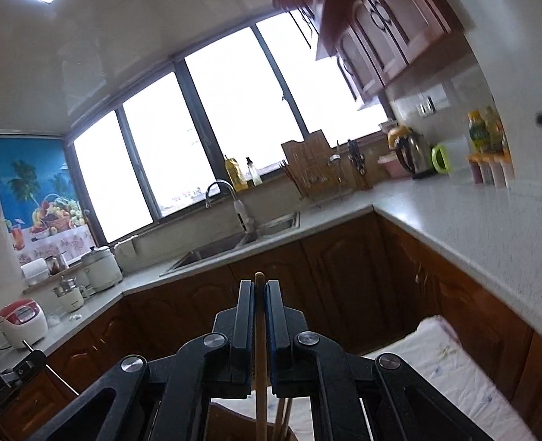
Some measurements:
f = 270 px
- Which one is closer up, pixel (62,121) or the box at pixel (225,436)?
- The box at pixel (225,436)
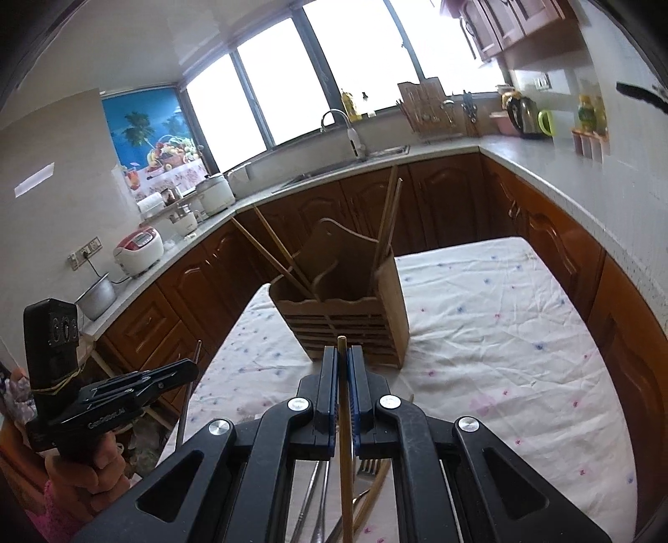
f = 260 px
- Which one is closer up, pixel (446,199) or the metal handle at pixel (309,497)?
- The metal handle at pixel (309,497)
